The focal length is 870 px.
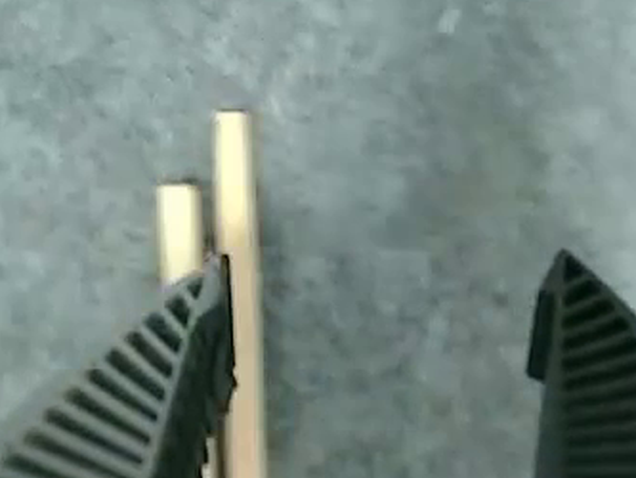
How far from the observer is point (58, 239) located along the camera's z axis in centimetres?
13.6

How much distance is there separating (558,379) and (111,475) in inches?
2.00

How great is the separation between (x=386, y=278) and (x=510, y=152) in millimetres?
32

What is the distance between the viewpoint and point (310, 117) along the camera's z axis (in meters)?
0.144

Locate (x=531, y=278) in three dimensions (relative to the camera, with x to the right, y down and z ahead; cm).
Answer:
(3.9, 0.7, 16.1)

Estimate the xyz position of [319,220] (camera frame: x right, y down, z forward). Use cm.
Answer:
(0.0, -0.3, 14.9)

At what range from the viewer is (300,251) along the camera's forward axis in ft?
0.490

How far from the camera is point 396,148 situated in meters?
0.149

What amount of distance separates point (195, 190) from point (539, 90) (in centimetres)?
6.3

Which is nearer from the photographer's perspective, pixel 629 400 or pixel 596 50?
pixel 629 400

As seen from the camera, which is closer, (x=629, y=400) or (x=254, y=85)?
(x=629, y=400)

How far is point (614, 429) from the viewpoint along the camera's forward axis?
0.095m

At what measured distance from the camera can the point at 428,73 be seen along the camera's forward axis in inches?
5.81

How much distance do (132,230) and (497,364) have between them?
0.236 ft

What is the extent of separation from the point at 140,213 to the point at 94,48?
0.088ft

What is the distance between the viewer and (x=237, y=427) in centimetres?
14.6

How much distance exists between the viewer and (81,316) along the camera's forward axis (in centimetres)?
13.9

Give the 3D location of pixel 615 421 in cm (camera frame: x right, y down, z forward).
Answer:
(3.2, 1.9, 9.6)

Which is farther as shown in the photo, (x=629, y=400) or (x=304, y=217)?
(x=304, y=217)

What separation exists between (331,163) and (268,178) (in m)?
0.011

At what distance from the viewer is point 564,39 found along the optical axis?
0.498ft
